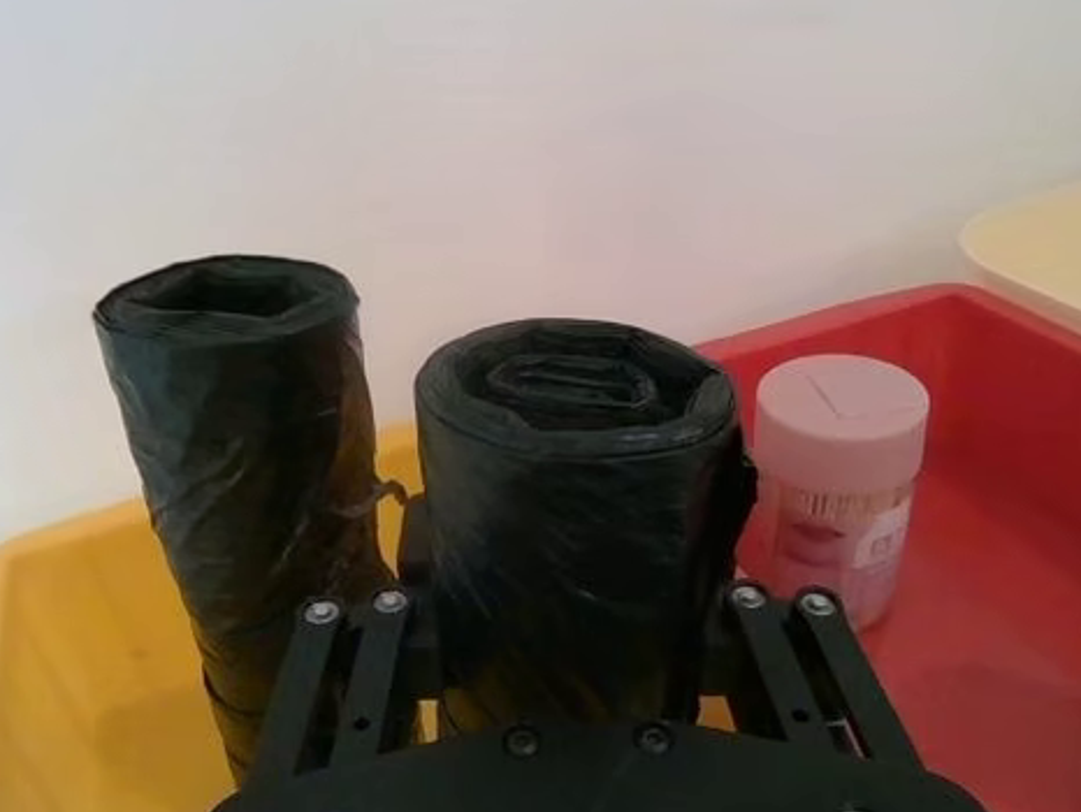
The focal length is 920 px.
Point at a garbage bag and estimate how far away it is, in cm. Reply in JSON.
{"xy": [230, 353], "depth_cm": 16.0}
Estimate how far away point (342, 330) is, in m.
0.175
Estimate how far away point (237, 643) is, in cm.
19.1
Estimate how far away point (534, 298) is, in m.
0.382
